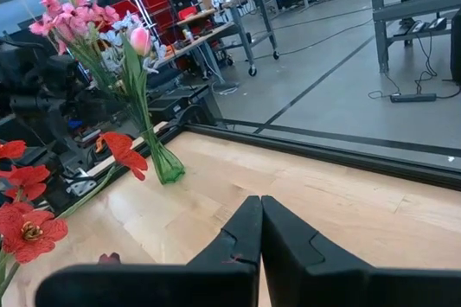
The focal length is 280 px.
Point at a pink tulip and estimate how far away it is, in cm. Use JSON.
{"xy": [141, 39], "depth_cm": 46.6}
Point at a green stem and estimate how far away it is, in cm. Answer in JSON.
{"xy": [3, 288], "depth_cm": 16.3}
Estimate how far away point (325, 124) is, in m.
2.23
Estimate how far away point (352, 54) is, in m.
3.26
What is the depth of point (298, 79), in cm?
319.9
